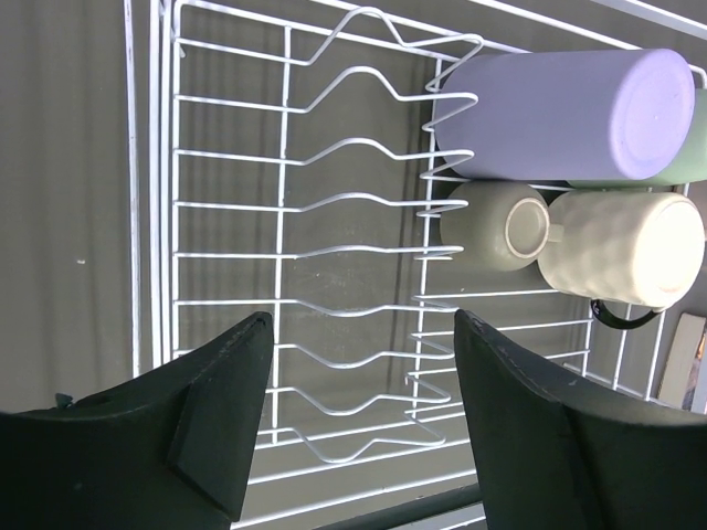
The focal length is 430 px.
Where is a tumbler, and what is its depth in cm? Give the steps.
Position in the image: (552, 116)
Edges: (564, 52), (564, 179)
Span in pixels = 179 - 52 = 127 px
Actual span ≈ 6.6 cm
Distance from the camera = focal length * actual span / span in pixels = 430 * 6.6 / 127 = 22.3 cm
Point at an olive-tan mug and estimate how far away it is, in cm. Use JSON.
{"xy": [492, 226], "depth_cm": 27.7}
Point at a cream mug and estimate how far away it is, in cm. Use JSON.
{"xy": [624, 248], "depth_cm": 29.3}
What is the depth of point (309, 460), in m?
0.336
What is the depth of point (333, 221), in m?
0.308
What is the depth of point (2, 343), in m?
0.244
